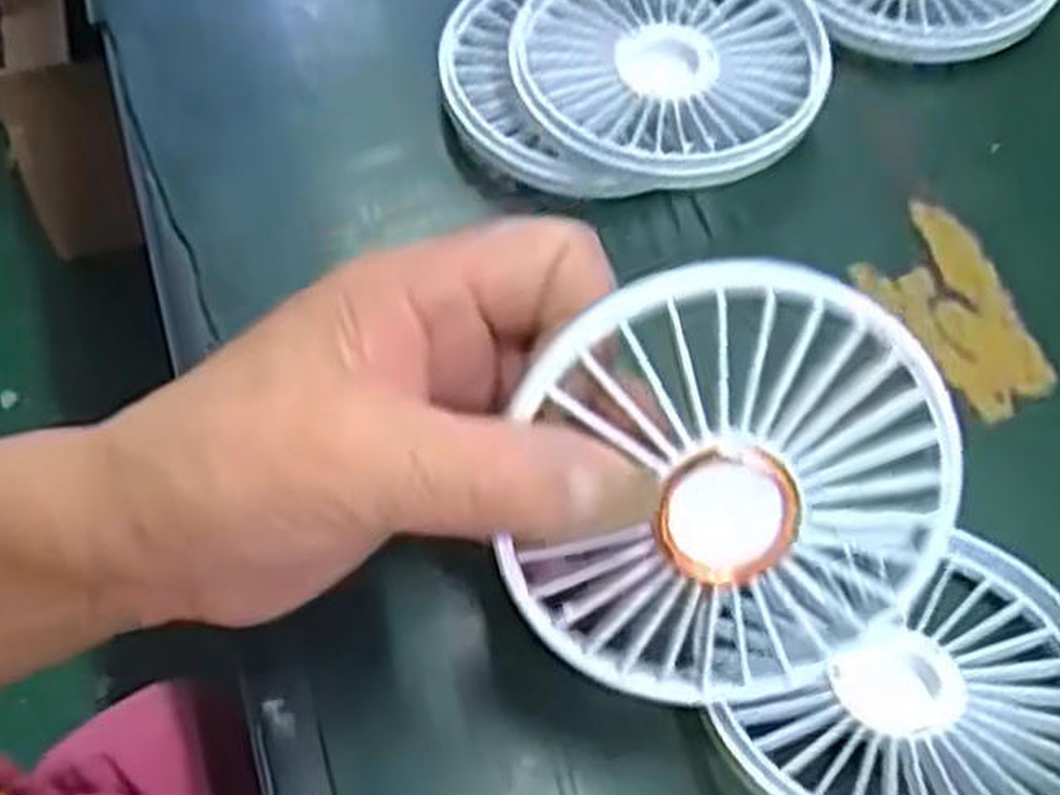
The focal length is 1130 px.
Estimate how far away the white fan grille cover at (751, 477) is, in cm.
22.1
